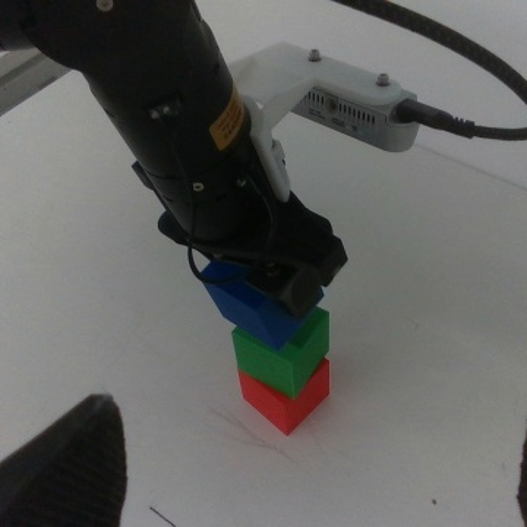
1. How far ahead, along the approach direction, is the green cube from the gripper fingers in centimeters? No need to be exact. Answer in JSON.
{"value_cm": 30}
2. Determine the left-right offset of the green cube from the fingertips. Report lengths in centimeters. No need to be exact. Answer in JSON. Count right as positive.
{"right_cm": -1}
